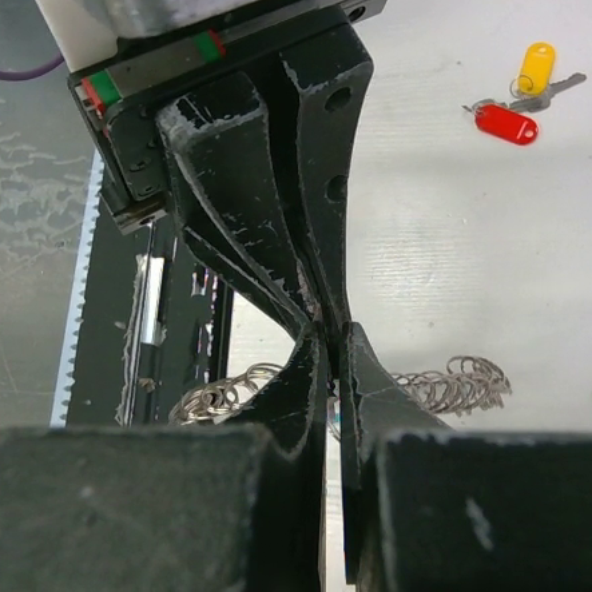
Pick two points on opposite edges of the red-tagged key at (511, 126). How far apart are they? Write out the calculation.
Actual size ~ 5.0 cm
Endpoints: (476, 112), (536, 136)
Size in the image = sqrt((536 - 476)**2 + (136 - 112)**2) = 65 px
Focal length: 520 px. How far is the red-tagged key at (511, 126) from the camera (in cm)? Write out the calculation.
Distance = focal length * actual size / size in the image = 520 * 5.0 / 65 = 40.0 cm
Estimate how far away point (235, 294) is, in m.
0.406
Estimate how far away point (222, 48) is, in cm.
11.0
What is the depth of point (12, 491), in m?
0.032
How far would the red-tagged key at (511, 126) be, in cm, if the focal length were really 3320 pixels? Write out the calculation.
Distance = focal length * actual size / size in the image = 3320 * 5.0 / 65 = 255.4 cm
